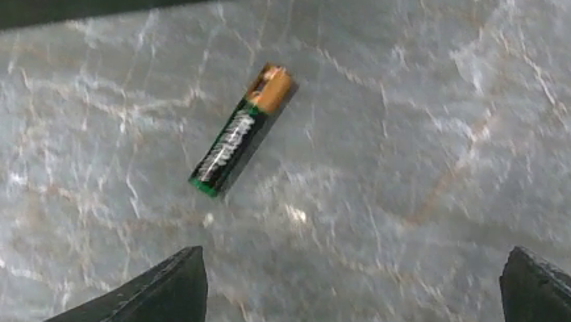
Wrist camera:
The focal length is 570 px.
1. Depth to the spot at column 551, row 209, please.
0.156 meters from the camera.
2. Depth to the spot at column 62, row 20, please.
0.191 meters from the camera.
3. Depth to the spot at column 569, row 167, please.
0.157 meters from the camera.
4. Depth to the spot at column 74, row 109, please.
0.187 meters from the camera.
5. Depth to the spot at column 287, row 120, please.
0.175 meters from the camera.
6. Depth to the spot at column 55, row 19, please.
0.190 meters from the camera.
